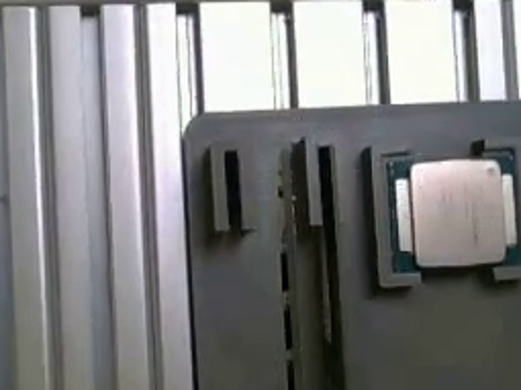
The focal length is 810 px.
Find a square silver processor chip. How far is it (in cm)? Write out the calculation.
Position in the image: (456, 195)
Edge pixels: (454, 160), (462, 265)
Size in pixels = sqrt((462 - 454)**2 + (265 - 160)**2) = 105 px
True size ~ 4.2 cm
Distance = focal length * true size / size in pixels = 810 * 4.2 / 105 = 32.4 cm
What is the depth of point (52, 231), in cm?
32.8
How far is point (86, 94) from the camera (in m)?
0.332
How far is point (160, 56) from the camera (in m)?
0.333
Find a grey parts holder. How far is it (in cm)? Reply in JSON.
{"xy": [434, 366], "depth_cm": 32.8}
